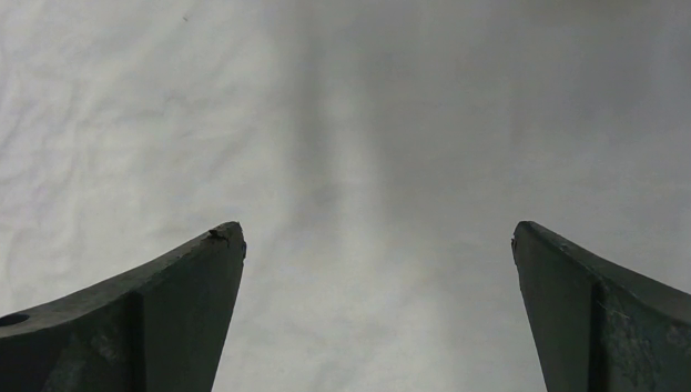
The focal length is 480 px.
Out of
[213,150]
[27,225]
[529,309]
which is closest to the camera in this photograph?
[529,309]

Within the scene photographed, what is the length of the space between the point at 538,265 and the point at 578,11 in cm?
8.3

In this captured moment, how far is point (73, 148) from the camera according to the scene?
0.819 feet

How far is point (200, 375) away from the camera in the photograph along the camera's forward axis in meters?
0.119

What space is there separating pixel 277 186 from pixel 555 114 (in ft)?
0.378

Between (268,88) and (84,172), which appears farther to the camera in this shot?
(84,172)

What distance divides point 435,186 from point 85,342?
13.2 cm

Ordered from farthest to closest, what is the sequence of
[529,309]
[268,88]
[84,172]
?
[84,172] > [268,88] > [529,309]

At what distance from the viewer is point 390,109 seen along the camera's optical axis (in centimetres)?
17.9

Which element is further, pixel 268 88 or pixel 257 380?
pixel 257 380

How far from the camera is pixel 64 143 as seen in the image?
0.824 ft

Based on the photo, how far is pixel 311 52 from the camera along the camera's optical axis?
0.184 metres

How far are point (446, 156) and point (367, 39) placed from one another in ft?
0.171

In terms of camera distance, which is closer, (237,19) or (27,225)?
(237,19)

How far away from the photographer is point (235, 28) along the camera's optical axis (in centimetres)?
19.3

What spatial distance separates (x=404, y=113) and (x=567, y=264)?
0.091 metres

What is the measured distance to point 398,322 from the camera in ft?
0.684

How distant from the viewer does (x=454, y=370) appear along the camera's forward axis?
0.205 m

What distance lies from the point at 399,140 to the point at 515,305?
0.259 feet

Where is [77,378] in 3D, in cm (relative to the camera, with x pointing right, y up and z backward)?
(-3.9, -2.6, -7.3)

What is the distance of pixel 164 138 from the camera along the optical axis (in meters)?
0.225

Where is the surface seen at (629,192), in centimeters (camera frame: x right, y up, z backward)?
(9.7, 0.1, -15.6)

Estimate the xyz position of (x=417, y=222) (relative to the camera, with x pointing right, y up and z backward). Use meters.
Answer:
(0.029, -0.010, -0.190)
